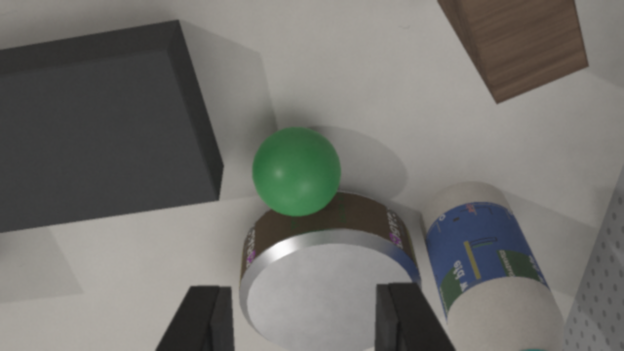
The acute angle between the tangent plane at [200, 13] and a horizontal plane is 0°.
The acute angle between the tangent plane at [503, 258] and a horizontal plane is 90°.
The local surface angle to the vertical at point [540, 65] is 90°.
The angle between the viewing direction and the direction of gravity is 37°.
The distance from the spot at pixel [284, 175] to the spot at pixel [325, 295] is 7 cm.
